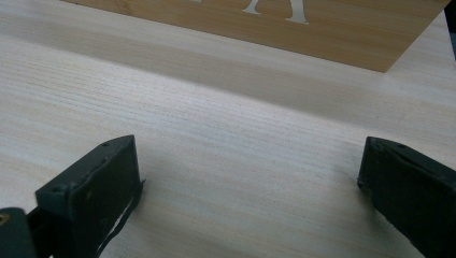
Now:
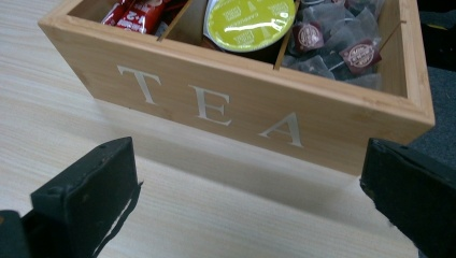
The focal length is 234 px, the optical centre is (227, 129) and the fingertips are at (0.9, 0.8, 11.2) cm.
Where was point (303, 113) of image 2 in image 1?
out of view
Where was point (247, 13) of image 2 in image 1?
out of view
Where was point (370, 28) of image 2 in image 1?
out of view
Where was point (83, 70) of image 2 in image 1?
out of view
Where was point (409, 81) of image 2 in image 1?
out of view
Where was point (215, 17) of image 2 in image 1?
out of view
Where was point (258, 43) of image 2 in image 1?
out of view
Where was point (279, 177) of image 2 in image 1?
[274, 75]
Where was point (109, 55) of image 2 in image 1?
out of view
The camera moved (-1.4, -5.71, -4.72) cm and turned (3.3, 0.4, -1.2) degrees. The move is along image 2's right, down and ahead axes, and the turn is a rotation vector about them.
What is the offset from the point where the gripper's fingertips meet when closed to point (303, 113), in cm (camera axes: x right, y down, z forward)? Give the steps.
Same point in image 1: out of view, so can't triangulate
Estimated depth ≈ 13.6 cm
Right of the camera = (x - centre x) * depth / focal length = (303 - 227) * 13.6 / 234 = 4.4 cm
Down from the camera = (y - centre y) * depth / focal length = (113 - 129) * 13.6 / 234 = -0.9 cm
From the fingertips = (right, down, depth) - fingertips = (4.4, -0.9, 13.6) - (0.9, 0.8, 11.2) = (3.5, -1.7, 2.4) cm
Between the fingers? no
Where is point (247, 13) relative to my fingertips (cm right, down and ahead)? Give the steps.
Same point in image 1: out of view, so can't triangulate
Estimated depth ≈ 14.0 cm
Right of the camera = (x - centre x) * depth / focal length = (247 - 227) * 14.0 / 234 = 1.2 cm
Down from the camera = (y - centre y) * depth / focal length = (13 - 129) * 14.0 / 234 = -6.9 cm
From the fingertips = (right, down, depth) - fingertips = (1.2, -6.9, 14.0) - (0.9, 0.8, 11.2) = (0.3, -7.7, 2.8) cm
Between the fingers? no
